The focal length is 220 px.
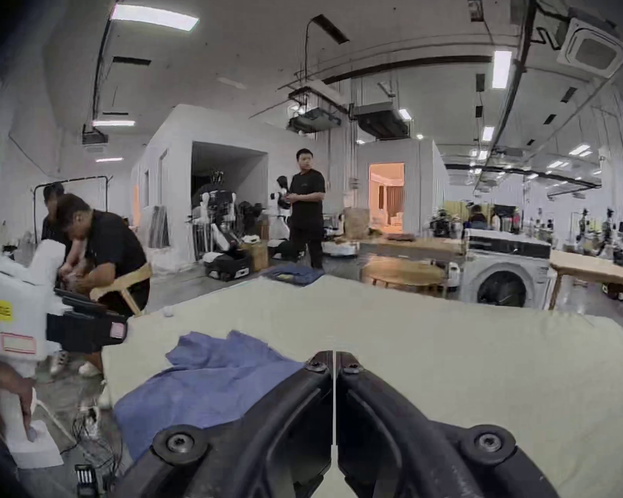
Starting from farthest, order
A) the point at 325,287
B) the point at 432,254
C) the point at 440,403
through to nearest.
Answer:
the point at 432,254, the point at 325,287, the point at 440,403

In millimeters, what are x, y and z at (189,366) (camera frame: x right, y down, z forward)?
(-314, 287, 452)

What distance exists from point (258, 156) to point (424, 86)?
5527 mm

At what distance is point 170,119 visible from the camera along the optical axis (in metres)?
3.178

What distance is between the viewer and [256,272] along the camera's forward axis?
129.35 inches

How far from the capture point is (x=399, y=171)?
6011 mm

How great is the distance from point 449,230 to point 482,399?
2.467m

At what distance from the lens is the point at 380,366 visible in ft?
1.593

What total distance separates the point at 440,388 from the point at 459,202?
23.972ft

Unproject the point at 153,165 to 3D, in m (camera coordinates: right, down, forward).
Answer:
(-3.453, -1.807, 3.816)

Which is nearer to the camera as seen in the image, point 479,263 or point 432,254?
point 479,263

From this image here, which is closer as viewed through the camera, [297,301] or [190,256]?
[297,301]

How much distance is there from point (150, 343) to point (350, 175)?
21.208ft

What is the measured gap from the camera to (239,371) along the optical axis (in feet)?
1.512

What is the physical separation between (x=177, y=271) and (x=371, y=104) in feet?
17.861

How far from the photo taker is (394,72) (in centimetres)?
470.5

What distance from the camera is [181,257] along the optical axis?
353.5 cm

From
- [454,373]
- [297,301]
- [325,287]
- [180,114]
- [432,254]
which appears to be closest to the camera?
[454,373]

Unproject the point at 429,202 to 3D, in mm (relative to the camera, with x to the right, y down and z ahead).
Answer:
(3236, -1317, 5448)

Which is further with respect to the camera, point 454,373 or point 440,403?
point 454,373

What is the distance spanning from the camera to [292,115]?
17.706 ft

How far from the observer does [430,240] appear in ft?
5.186

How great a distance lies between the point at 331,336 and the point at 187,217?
3.419 m
